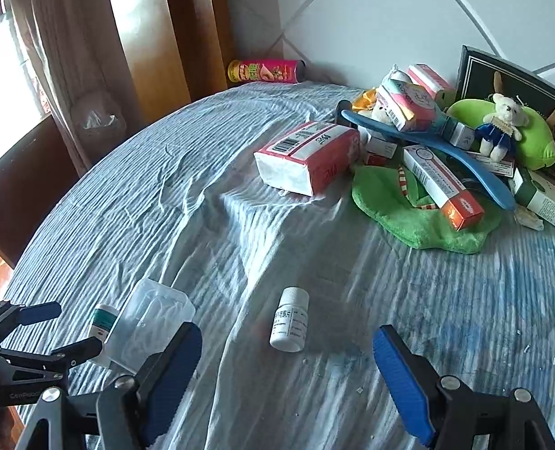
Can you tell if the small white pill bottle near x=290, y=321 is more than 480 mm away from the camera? no
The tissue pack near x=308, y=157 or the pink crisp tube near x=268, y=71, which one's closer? Looks like the tissue pack.
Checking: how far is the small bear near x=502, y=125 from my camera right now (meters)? That's 0.284 m.
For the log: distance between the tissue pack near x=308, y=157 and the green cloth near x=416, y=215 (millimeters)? It's about 142 mm.
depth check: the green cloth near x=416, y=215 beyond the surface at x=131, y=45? no
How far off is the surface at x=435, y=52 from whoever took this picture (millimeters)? The camera is 459 mm from the surface at x=435, y=52.
